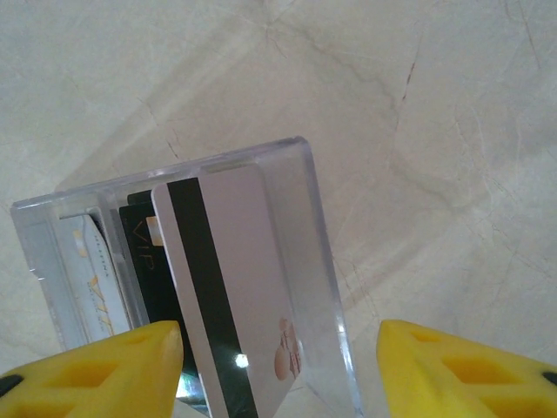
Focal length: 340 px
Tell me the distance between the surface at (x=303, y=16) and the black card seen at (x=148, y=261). ~4.9 inches
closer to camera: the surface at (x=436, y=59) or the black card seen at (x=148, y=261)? The black card seen at (x=148, y=261) sits closer.
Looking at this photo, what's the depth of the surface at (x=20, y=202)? 6.2 inches from the camera.
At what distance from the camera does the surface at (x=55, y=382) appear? Maybe 2.5 inches.
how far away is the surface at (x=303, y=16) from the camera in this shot About 6.0 inches from the camera.
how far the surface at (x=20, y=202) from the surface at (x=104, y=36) Roughly 3.4 inches.
